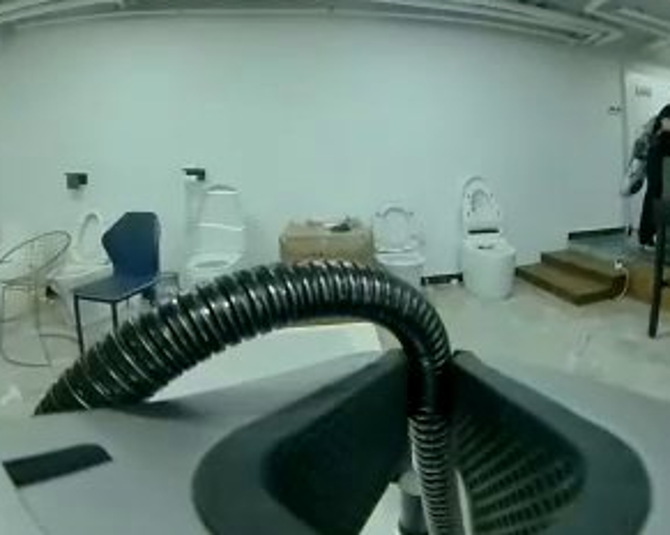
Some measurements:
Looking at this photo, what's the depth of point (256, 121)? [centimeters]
274.7 cm.

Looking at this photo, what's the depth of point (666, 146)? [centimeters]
188.2 cm.

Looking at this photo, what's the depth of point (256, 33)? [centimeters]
256.9 cm.

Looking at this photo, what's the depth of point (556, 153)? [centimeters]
284.5 cm.

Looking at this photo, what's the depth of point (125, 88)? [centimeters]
266.0 cm.

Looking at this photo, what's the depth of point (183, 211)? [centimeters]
290.8 cm.

